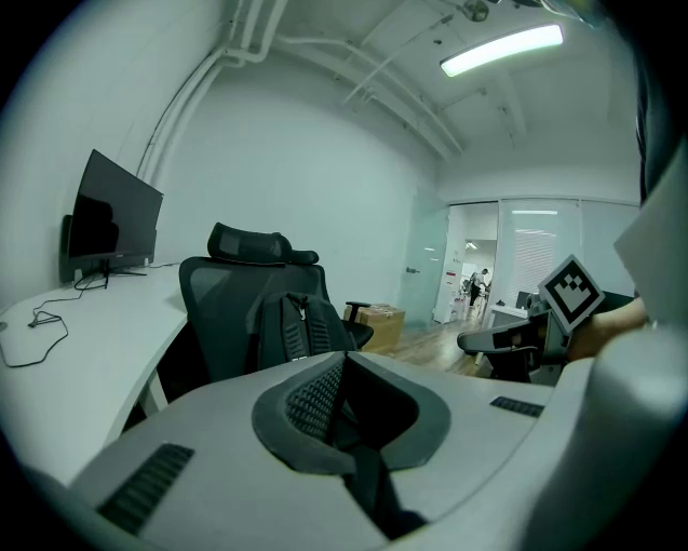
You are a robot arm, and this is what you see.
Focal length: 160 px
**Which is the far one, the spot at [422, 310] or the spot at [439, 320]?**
The spot at [439, 320].

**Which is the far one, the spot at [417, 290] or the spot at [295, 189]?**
The spot at [417, 290].

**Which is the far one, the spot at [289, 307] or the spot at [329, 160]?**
The spot at [329, 160].

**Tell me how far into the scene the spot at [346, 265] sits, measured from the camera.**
About 6.9 ft.

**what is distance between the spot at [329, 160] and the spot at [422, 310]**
About 9.8 ft.

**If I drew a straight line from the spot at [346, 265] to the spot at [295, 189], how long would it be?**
About 3.6 ft.

